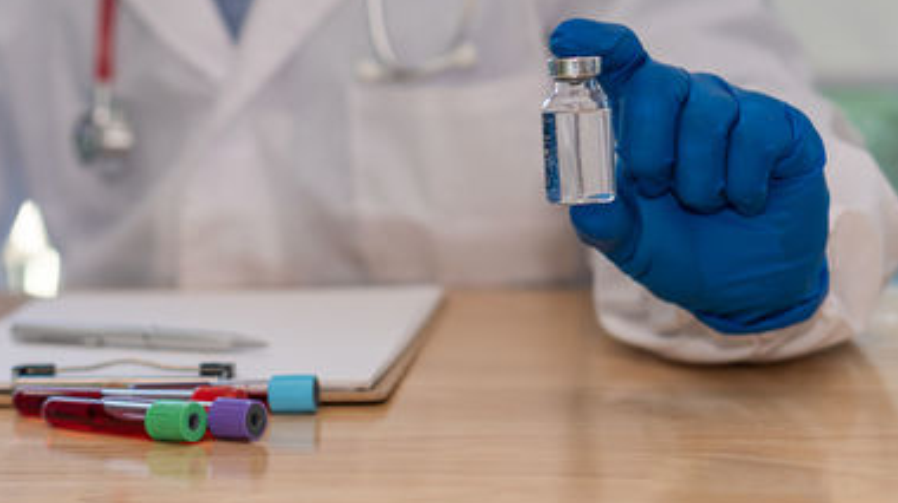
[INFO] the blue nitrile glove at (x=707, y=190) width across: 9 centimeters
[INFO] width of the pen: 1 centimeter
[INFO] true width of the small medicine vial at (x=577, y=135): 2 centimeters
